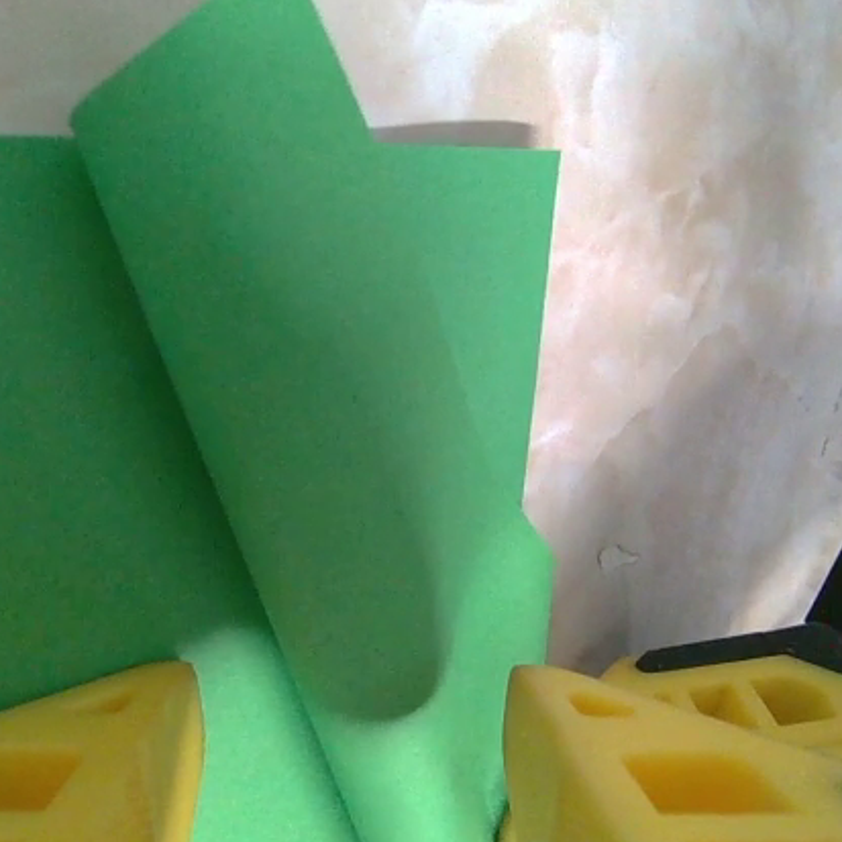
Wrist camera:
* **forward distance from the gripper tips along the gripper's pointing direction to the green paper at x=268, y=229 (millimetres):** 6
